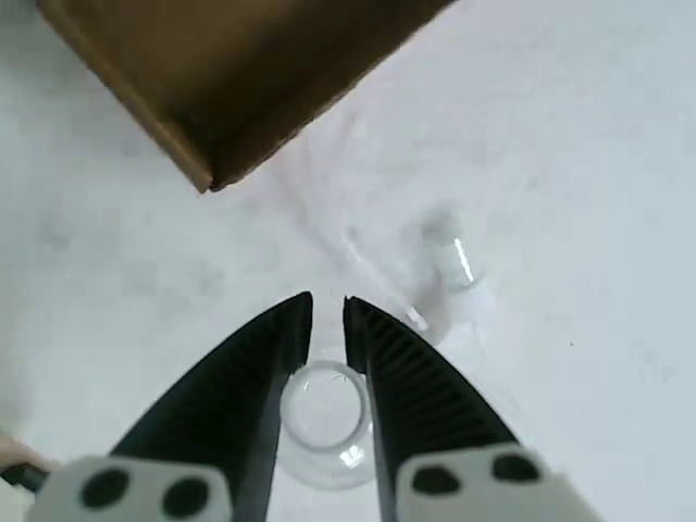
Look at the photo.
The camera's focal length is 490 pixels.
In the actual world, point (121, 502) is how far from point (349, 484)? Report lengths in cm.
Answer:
19.5 centimeters
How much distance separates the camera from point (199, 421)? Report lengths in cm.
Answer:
8.9 centimeters
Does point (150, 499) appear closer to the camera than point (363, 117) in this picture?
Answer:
yes
